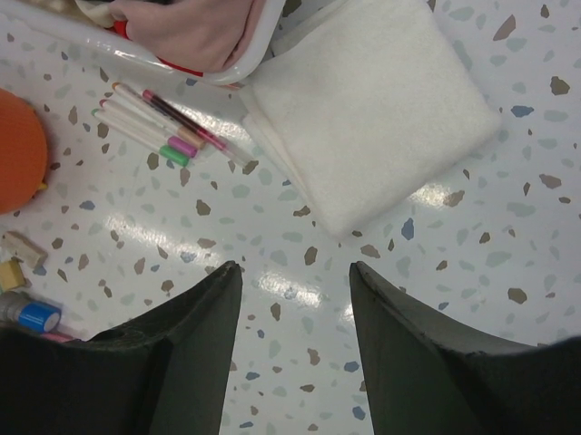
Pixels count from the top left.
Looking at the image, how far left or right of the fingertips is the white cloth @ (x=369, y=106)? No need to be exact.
7 cm right, roughly.
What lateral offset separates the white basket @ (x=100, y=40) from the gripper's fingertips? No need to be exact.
16 cm left or so.
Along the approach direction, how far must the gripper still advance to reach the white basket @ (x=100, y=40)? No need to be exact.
The white basket @ (x=100, y=40) is 21 cm ahead.
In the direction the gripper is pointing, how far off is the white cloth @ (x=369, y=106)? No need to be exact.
21 cm forward.
